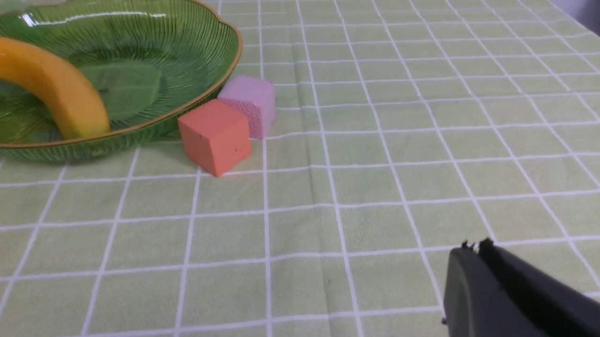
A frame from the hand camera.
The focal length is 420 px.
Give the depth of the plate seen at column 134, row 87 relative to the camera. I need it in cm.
41.2
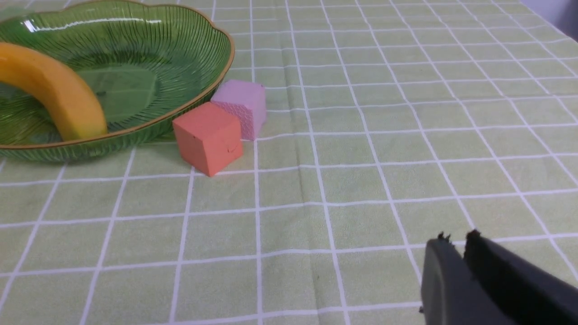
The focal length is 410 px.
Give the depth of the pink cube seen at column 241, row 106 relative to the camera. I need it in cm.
34.0
